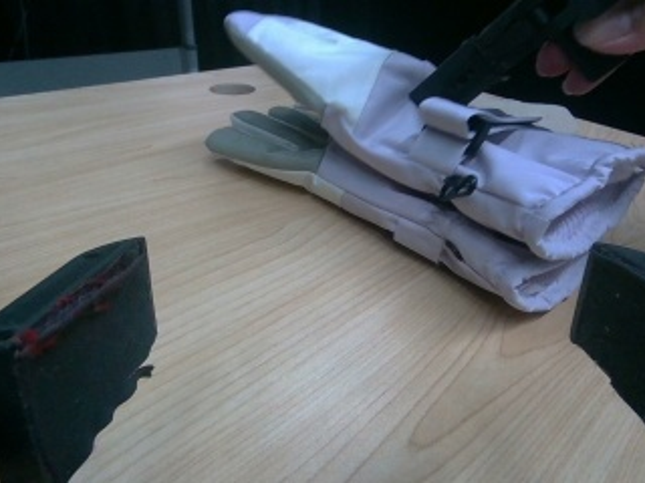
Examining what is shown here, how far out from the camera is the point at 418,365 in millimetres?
168

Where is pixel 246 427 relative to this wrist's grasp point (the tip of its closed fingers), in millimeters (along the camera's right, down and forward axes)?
(-34, 53, 29)

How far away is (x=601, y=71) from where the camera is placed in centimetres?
18.5

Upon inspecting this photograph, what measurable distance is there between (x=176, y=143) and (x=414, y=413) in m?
0.274

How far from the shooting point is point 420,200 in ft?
0.715

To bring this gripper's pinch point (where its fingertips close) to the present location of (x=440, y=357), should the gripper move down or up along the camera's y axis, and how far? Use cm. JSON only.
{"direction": "down", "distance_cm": 3.8}

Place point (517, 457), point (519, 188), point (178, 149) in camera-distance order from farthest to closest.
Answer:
point (178, 149)
point (519, 188)
point (517, 457)

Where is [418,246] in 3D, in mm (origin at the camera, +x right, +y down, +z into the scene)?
(48, 3, 221)

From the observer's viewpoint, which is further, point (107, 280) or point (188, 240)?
point (188, 240)

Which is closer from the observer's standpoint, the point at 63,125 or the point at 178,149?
the point at 178,149

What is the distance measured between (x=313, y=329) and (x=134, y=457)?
0.079 m

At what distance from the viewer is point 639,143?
398 millimetres

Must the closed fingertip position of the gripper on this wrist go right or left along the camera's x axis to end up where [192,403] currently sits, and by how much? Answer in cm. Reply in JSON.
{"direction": "left", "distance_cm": 5.4}

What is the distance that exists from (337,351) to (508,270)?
7.9cm

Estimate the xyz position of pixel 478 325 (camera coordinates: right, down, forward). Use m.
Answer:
(0.067, 0.036, 0.189)

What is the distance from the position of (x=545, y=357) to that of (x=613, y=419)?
0.031 meters

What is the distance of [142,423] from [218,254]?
0.096 metres

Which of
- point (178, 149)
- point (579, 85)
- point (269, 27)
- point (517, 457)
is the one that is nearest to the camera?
point (517, 457)

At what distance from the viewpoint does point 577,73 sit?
19.5cm

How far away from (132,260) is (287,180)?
20.1cm

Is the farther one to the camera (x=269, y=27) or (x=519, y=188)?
(x=269, y=27)

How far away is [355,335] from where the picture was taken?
18.0 cm

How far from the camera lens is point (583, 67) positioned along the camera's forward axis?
7.36 inches

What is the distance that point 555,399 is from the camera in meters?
0.158

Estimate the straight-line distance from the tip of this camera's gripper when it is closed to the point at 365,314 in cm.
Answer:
8.1

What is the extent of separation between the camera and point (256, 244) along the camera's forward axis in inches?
9.07

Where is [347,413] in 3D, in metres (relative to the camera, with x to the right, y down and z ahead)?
(0.009, 0.059, 0.149)
